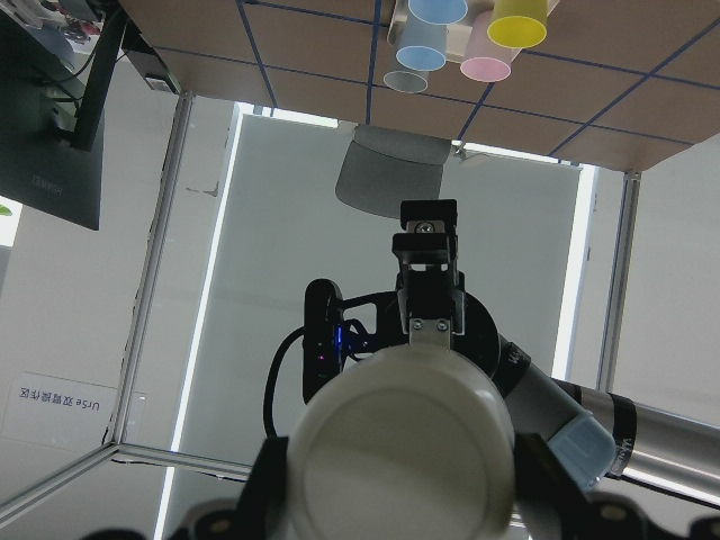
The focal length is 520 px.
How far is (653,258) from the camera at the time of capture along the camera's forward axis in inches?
97.31

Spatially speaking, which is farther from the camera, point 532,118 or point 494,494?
point 532,118

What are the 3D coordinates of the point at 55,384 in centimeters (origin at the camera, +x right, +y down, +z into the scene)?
(-139.7, 52.0, 237.6)

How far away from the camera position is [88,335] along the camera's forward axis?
94.45 inches

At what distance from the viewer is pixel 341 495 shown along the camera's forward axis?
0.13 m

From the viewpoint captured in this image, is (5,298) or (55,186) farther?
(5,298)

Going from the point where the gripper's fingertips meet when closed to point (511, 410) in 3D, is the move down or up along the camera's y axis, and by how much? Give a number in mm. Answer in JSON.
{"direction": "down", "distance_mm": 51}

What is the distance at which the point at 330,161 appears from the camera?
251.3 centimetres

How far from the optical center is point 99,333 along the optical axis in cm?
240.2

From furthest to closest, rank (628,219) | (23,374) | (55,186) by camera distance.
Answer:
(23,374) → (628,219) → (55,186)

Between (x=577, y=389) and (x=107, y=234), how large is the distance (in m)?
2.38

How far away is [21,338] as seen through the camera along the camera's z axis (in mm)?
2386

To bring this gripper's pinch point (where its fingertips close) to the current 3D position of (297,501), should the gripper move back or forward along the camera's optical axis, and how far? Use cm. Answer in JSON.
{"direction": "back", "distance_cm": 2.6}

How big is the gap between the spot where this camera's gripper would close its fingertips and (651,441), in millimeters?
451

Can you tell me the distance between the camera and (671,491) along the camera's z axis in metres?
0.51

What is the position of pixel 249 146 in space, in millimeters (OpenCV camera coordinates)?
(-544, -593, 2515)

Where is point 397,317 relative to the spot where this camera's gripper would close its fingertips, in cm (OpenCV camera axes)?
(1.0, -2.9, 15.6)

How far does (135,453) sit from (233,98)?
2.983 feet

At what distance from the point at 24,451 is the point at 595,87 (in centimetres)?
266.9

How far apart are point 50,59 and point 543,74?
0.97 m

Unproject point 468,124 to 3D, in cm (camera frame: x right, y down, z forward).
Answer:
(25.2, -34.6, 124.2)

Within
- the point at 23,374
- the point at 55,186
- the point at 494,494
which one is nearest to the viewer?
the point at 494,494

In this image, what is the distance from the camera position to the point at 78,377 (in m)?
2.38

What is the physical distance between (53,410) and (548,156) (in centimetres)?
233.3

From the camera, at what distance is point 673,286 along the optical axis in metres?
2.46

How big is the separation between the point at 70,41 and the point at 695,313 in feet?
8.82

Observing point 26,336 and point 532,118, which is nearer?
point 532,118
